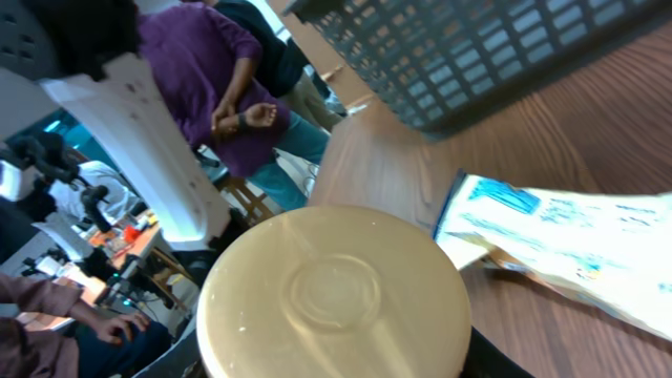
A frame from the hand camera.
- the surface at (387, 63) distance from lens (inches): 17.3
- range to the surface at (364, 302) (inches): 2.7
- closest to lens, the surface at (438, 33) or the surface at (442, 319): surface at (442, 319)
- the surface at (306, 75) vs the surface at (248, 165) closest: surface at (248, 165)
- measured depth of the surface at (324, 251) (inches): 3.0
